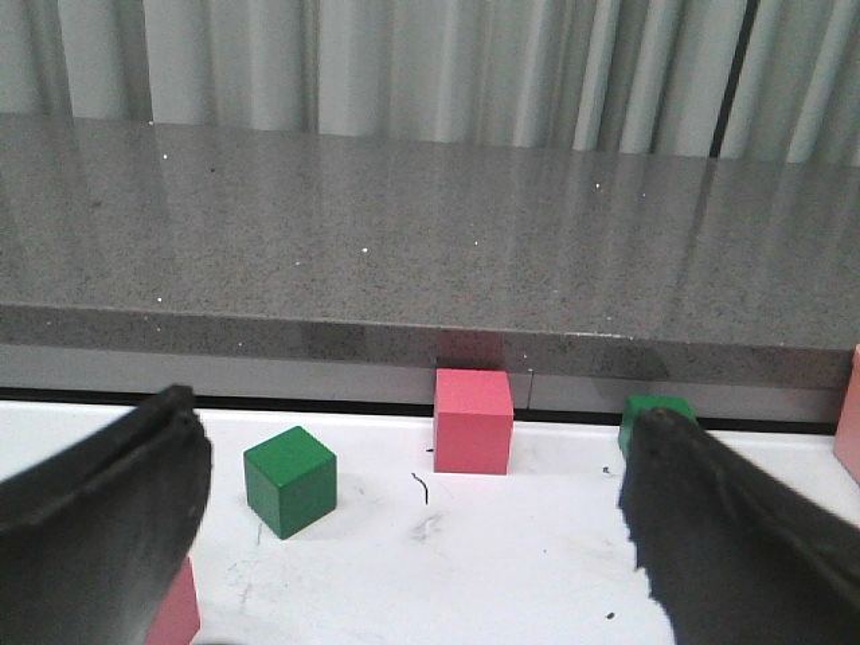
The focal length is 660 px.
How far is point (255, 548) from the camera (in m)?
0.46
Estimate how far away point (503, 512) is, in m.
0.50
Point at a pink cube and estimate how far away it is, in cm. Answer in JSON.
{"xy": [473, 413], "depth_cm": 50.7}
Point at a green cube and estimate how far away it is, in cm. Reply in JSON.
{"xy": [290, 470], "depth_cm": 45.3}
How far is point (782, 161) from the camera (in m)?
1.14
